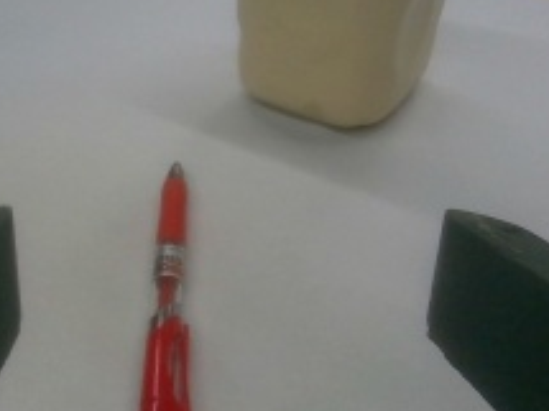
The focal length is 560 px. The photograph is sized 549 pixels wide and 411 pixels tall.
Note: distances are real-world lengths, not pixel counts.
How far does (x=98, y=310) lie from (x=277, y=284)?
68mm

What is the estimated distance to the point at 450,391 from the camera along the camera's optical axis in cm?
18.7

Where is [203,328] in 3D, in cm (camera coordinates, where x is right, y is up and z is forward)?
(-2.6, -4.4, 19.8)

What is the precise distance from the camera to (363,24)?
255 millimetres

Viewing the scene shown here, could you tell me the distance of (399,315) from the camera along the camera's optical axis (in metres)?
0.208

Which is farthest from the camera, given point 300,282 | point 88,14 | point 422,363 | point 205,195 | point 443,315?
point 88,14

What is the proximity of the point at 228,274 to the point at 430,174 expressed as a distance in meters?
0.109

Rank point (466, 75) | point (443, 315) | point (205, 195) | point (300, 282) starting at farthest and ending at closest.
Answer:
1. point (466, 75)
2. point (205, 195)
3. point (300, 282)
4. point (443, 315)

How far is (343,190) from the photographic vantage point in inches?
10.15

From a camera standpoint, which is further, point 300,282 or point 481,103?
point 481,103

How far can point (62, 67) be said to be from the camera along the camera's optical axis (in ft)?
1.104

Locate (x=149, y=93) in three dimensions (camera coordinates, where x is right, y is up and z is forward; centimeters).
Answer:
(-7.3, 6.6, 31.6)

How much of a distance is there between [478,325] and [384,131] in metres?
0.209

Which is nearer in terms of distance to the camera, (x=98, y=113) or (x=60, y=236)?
(x=60, y=236)

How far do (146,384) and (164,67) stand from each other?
222 millimetres

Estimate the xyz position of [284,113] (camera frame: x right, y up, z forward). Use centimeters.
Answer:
(0.4, 4.9, 30.2)

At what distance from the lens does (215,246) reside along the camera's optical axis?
228mm

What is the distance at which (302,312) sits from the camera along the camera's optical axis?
0.677 ft

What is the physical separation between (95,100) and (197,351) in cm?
17.9

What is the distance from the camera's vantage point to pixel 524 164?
0.276 meters

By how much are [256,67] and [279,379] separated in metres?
0.163

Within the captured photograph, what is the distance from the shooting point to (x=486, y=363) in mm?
91

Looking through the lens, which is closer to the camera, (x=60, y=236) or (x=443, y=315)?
(x=443, y=315)
